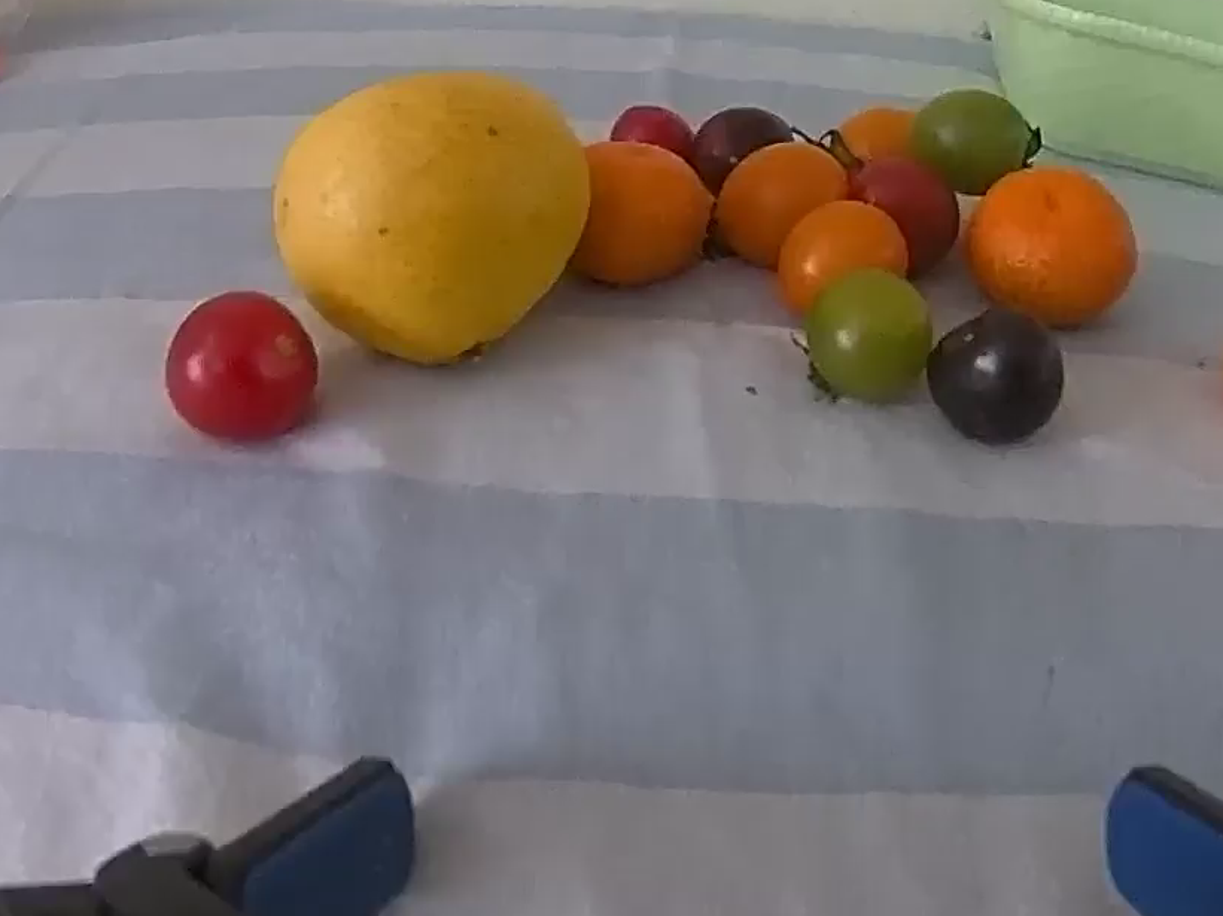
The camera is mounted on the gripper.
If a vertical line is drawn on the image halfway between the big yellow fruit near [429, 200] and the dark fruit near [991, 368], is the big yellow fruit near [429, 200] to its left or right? left
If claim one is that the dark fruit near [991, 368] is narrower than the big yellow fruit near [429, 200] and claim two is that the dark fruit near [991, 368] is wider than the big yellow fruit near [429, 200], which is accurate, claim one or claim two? claim one
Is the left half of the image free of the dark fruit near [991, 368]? yes
